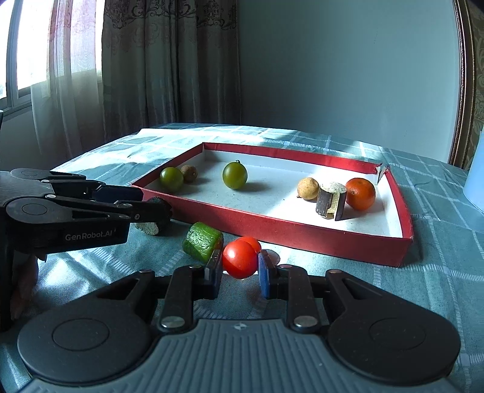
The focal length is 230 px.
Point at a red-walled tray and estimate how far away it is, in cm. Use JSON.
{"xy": [390, 229], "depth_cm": 21.9}
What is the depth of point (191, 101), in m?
1.037
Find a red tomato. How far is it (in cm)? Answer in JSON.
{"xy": [239, 257], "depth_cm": 13.5}
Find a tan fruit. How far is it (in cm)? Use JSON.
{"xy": [308, 187], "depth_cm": 27.0}
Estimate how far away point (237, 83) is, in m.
1.260
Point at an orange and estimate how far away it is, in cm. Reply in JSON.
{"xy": [360, 195], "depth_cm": 24.5}
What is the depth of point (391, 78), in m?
0.733
